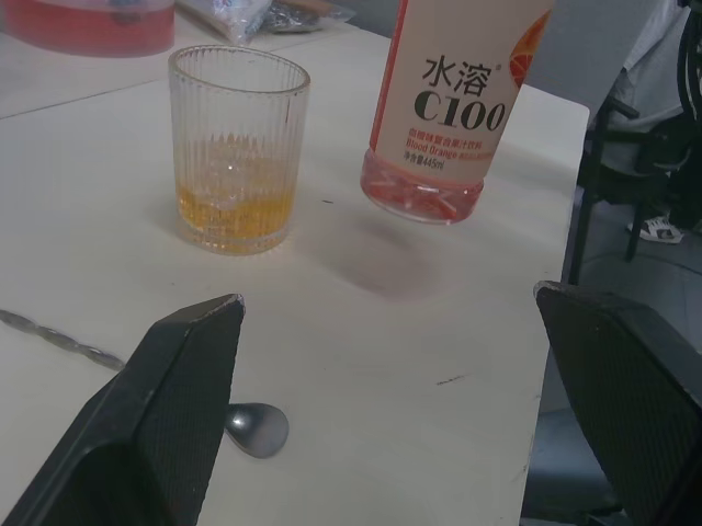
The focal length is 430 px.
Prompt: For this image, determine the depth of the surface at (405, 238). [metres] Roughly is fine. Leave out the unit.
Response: 0.29

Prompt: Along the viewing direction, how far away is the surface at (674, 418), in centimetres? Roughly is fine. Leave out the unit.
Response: 6

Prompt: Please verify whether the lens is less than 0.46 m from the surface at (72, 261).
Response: yes

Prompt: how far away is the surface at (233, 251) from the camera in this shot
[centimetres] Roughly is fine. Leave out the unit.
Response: 24

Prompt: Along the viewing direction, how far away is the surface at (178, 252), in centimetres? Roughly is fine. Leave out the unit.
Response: 23

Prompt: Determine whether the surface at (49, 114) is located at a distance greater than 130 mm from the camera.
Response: yes

